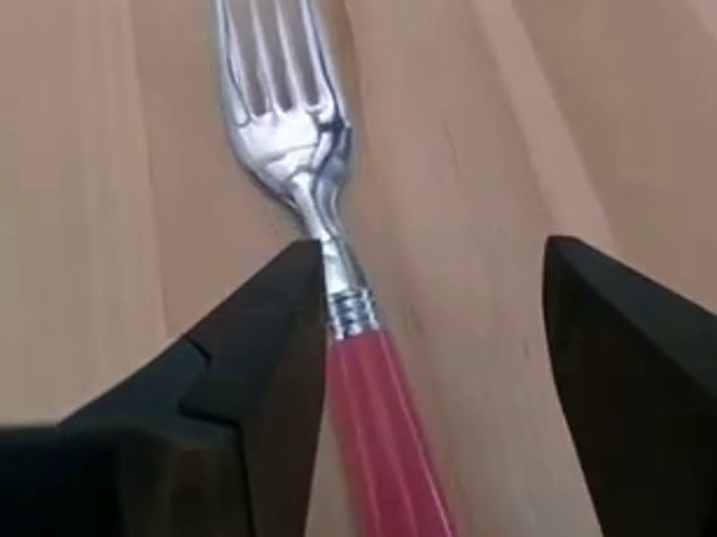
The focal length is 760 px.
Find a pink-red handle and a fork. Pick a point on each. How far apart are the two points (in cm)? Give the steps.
Pink-red handle: pixel (407, 524), depth: about 12.7 cm
Fork: pixel (288, 117), depth: about 16.9 cm
Offset across the image: about 7.5 cm
Depth offset = 16.9 - 12.7 = 4.2 cm
Straight-line distance = sqrt(offset across the image^2 + depth offset^2) = sqrt(7.5^2 + 4.2^2) = 8.6 cm
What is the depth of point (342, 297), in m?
0.15
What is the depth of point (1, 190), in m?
0.16
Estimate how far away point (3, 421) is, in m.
0.14
